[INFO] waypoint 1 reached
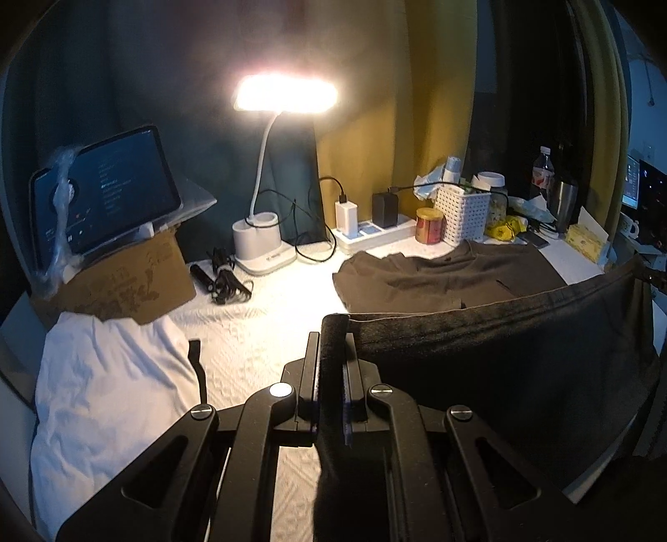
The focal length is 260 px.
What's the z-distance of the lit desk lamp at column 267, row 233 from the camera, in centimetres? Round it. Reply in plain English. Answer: The scene depth at the lit desk lamp at column 267, row 233 is 45cm.
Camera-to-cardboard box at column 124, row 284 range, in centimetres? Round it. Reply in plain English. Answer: From the look of it, the cardboard box at column 124, row 284 is 27cm from the camera.
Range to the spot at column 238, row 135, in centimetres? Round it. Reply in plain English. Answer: The distance between the lens and the spot at column 238, row 135 is 35cm.
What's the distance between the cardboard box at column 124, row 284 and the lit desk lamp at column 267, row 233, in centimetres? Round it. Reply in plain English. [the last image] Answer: The distance separating the cardboard box at column 124, row 284 and the lit desk lamp at column 267, row 233 is roughly 26cm.
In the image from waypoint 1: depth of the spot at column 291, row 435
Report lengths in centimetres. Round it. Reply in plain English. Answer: Looking through the camera, the spot at column 291, row 435 is about 7cm away.
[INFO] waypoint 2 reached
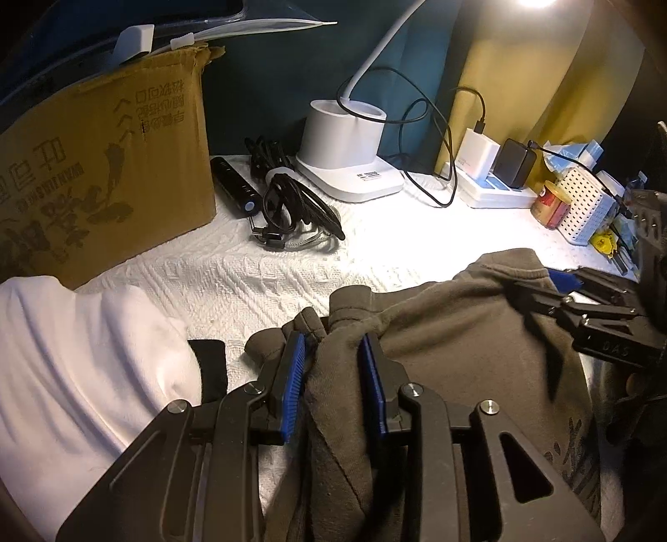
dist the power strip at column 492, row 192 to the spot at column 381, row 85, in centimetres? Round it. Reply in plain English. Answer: The direct distance between the power strip at column 492, row 192 and the spot at column 381, row 85 works out to 19cm.
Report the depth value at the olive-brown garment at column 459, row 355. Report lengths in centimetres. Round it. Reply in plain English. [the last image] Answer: From the lens, the olive-brown garment at column 459, row 355 is about 13cm away.
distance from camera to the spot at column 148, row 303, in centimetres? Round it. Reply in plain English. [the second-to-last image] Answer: The spot at column 148, row 303 lies at roughly 31cm from the camera.
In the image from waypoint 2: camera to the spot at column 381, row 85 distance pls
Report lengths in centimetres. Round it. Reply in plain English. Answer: The spot at column 381, row 85 sits 21cm from the camera.
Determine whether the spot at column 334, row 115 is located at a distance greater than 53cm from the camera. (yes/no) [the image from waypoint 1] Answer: no
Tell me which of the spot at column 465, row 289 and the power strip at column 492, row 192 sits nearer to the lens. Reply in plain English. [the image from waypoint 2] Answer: Of the power strip at column 492, row 192 and the spot at column 465, row 289, the one nearer the lens is the spot at column 465, row 289.
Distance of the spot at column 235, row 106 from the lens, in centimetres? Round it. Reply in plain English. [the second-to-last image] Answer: From the lens, the spot at column 235, row 106 is about 22cm away.
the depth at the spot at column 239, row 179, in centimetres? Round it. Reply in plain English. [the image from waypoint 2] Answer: From the look of it, the spot at column 239, row 179 is 20cm from the camera.
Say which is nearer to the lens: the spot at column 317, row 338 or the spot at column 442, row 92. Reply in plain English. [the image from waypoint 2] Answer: Of the spot at column 442, row 92 and the spot at column 317, row 338, the one nearer the lens is the spot at column 317, row 338.
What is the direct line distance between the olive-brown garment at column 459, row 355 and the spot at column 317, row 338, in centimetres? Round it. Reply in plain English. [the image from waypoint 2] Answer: The olive-brown garment at column 459, row 355 and the spot at column 317, row 338 are 8cm apart.
